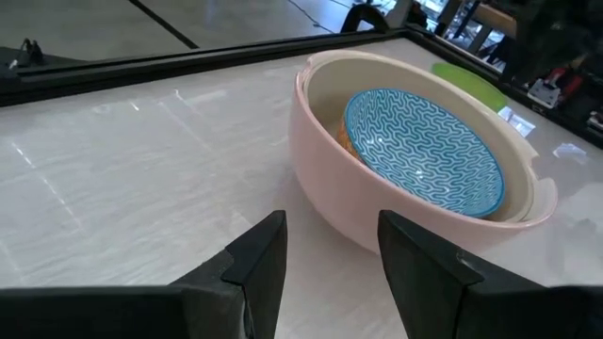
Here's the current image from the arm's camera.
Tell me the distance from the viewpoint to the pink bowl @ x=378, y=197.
0.15 m
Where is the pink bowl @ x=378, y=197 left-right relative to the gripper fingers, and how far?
0.03 m to the right
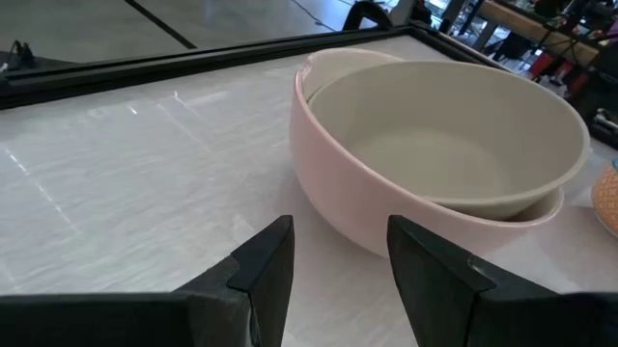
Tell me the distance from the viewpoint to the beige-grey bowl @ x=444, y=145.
0.25 m
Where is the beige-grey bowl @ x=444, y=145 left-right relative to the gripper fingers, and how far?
0.10 m to the right
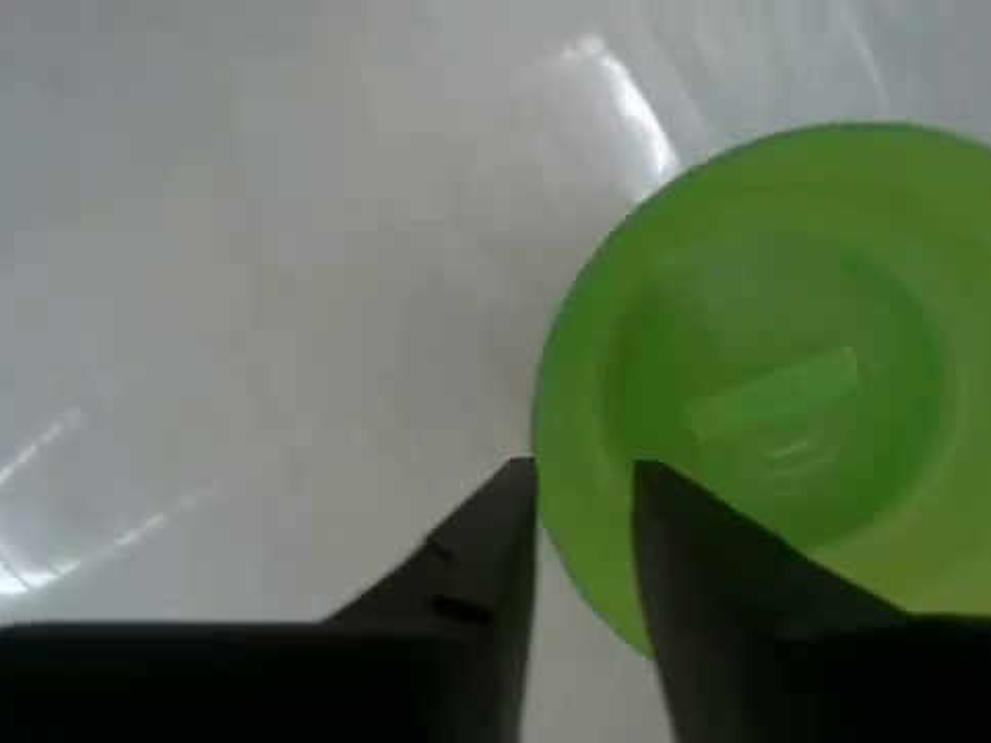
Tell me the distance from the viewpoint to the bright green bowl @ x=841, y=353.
0.17 m
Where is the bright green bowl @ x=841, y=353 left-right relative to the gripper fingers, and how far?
0.07 m to the right
